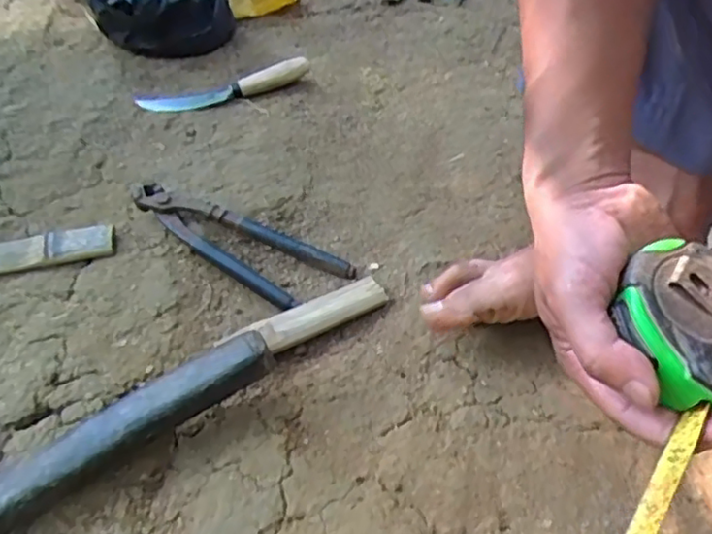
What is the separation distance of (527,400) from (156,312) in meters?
0.31

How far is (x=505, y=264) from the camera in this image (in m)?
0.47

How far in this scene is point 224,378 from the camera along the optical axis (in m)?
0.45

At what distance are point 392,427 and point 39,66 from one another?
72.0 centimetres

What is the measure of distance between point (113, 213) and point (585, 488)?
19.52 inches

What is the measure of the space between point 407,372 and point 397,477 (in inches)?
3.40

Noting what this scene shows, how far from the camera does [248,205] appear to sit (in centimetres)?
63.6

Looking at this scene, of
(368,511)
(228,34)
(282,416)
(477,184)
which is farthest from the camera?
(228,34)

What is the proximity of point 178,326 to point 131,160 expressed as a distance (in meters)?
0.25

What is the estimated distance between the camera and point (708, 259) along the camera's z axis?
31.3 centimetres

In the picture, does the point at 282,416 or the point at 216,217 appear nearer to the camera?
the point at 282,416

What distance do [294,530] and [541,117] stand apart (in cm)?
28.8

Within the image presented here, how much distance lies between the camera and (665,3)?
0.40m

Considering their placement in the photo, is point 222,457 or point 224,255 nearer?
point 222,457

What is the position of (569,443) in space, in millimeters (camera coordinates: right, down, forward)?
(146, 120, 450)

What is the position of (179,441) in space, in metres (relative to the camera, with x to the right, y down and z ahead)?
(-0.126, 0.125, 0.473)

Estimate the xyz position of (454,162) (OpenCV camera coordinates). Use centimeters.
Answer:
(10.3, -10.9, 69.1)

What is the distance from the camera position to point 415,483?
44.1cm

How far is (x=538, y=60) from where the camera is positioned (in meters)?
0.35

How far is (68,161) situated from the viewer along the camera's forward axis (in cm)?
72.4

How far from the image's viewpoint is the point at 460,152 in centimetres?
70.3

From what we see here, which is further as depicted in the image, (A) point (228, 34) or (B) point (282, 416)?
(A) point (228, 34)

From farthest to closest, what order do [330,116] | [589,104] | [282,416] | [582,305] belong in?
[330,116], [282,416], [589,104], [582,305]
